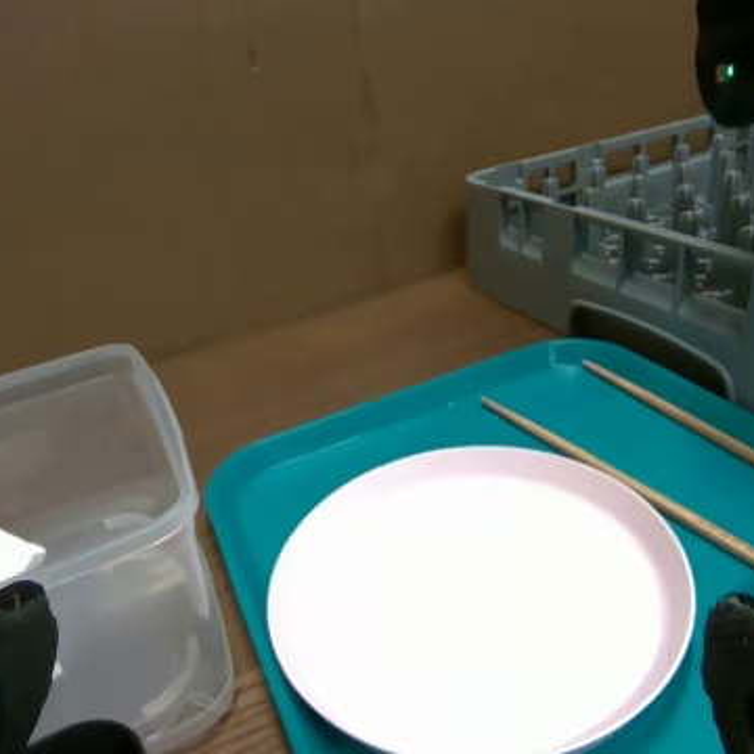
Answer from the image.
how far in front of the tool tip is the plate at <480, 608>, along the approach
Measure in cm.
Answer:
16.0
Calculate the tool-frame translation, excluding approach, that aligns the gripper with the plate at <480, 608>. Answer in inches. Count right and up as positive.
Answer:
[1.8, -6.2]
